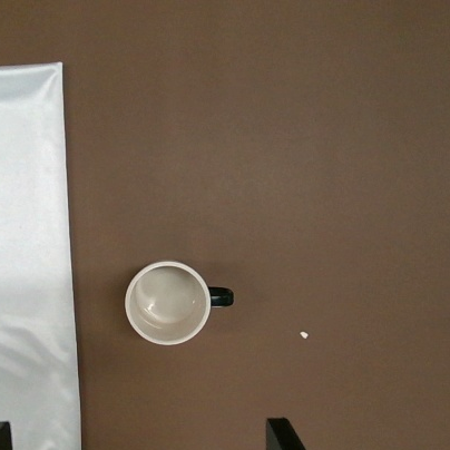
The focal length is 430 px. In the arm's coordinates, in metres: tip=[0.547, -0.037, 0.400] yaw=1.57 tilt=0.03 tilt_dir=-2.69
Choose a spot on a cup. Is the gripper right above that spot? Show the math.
Cup: at (169, 301)
Going straight down, the gripper lands at: (161, 288)
Offset right in the image ≈ 0.011 m
Offset up in the image ≈ -0.017 m
Image right, in the arm's axes = (cos(yaw), sin(yaw)) = (cos(1.57), sin(1.57)) = (0.001, 1.000)
Image up, in the arm's axes = (-sin(yaw), cos(yaw)) = (-1.000, 0.001)
Move = offset right * image right + offset up * image up = 0.011 * (0.001, 1.000) + (-0.017) * (-1.000, 0.001) = (0.017, 0.011) m
Goal = tip + move = (0.547, -0.037) + (0.017, 0.011) = (0.564, -0.026) m
Length of the move = sqrt(0.017^2 + 0.011^2) = 0.02025 m
Lined up (within 0.02 m)? 0.02025 >= 0.02, so no
